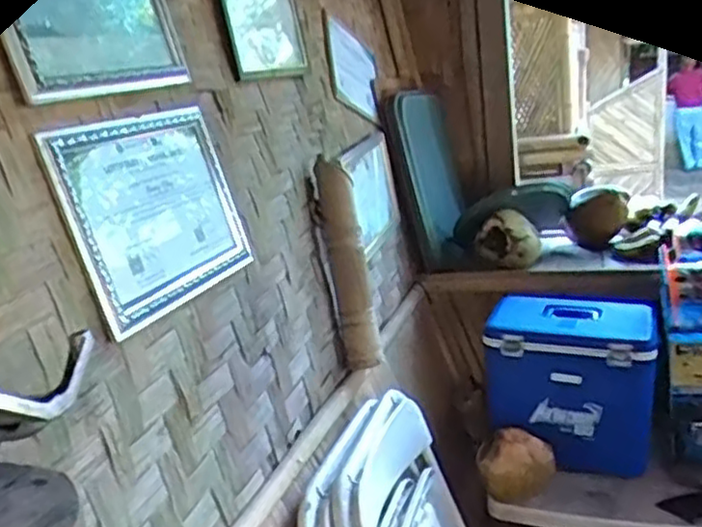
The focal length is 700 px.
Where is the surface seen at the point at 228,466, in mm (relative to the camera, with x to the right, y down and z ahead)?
(-180, 298, 1030)

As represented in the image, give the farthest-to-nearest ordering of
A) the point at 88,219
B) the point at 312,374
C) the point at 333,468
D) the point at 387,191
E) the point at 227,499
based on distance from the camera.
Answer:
the point at 387,191 → the point at 312,374 → the point at 333,468 → the point at 227,499 → the point at 88,219

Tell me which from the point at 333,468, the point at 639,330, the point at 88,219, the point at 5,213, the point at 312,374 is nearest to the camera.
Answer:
the point at 5,213

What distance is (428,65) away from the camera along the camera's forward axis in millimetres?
2318

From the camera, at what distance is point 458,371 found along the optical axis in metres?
1.915

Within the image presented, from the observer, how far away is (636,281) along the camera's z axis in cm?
179.2

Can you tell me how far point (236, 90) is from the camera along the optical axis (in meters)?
1.265

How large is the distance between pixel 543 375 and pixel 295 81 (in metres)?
0.858

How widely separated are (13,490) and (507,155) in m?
1.995

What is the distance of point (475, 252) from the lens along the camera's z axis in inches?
81.80

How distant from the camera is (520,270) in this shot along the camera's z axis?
1904mm

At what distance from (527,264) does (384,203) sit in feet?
1.392

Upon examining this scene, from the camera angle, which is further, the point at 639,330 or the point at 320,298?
the point at 639,330

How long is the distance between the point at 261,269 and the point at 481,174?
1.187 metres

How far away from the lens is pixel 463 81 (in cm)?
231.1

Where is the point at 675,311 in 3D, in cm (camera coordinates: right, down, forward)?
(69.9, 10.3, 151.4)

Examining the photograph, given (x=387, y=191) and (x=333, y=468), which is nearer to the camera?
(x=333, y=468)

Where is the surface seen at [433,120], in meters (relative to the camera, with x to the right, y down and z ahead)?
(0.248, -0.431, 2.117)

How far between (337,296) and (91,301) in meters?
0.685

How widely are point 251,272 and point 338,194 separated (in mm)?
335

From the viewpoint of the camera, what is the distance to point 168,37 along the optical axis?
108.0 cm

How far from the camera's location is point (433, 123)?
2118mm

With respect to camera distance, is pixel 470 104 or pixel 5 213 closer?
pixel 5 213
